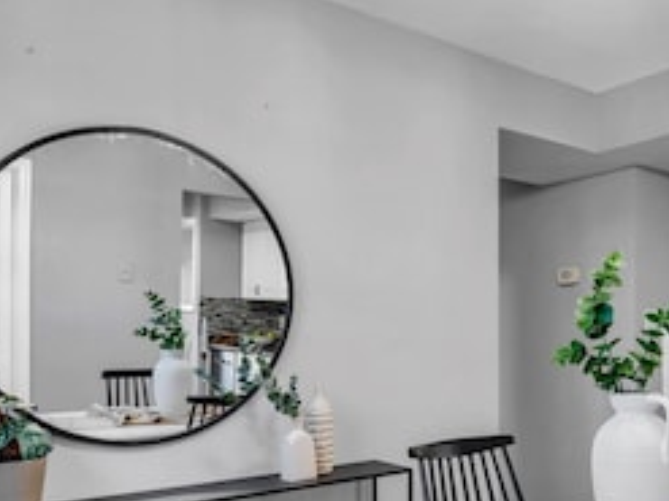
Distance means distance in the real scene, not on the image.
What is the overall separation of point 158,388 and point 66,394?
254 mm

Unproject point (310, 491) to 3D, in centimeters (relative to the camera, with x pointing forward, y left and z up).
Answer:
(269, 8, -88)

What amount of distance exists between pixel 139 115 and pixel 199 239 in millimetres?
413

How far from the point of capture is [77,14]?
8.43 ft

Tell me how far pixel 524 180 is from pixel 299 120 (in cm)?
188

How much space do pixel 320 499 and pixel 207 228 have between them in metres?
1.04

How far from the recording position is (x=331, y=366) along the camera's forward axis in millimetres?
2795

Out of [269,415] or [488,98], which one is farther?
[488,98]

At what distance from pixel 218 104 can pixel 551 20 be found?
1287 mm

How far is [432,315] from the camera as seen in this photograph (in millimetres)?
3022

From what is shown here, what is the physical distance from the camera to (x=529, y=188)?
453 cm

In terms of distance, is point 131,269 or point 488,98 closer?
point 131,269

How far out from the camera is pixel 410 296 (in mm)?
2983

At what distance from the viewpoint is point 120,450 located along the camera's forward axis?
2440 millimetres

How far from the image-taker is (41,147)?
246 centimetres

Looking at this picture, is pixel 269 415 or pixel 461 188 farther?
pixel 461 188

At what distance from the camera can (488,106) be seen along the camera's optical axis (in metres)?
3.27

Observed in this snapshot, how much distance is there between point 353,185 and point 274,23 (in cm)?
61

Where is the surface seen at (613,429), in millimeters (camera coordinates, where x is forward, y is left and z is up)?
(1433, -584, -375)

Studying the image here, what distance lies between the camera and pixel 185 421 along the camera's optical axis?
254 cm

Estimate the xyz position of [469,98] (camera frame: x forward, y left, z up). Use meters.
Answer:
(3.23, -0.60, 0.65)
